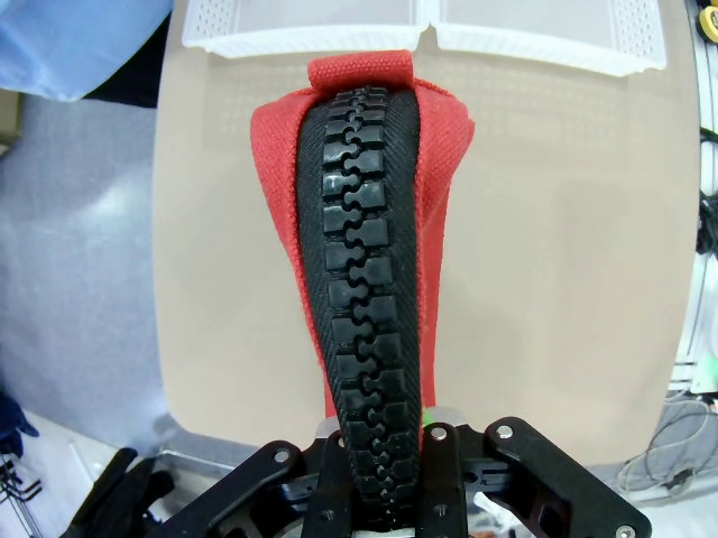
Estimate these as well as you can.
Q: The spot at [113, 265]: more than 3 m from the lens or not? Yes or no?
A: no
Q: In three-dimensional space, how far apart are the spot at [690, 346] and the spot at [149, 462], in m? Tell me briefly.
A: It comes to 1.94 m.
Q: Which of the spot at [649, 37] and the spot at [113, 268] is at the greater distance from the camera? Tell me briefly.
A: The spot at [113, 268] is deeper.
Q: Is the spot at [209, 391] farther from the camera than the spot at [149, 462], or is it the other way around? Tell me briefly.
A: Looks like the spot at [149, 462].
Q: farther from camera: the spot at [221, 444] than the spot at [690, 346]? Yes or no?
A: yes
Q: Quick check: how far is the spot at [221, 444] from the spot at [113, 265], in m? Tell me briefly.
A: About 0.87 m apart.
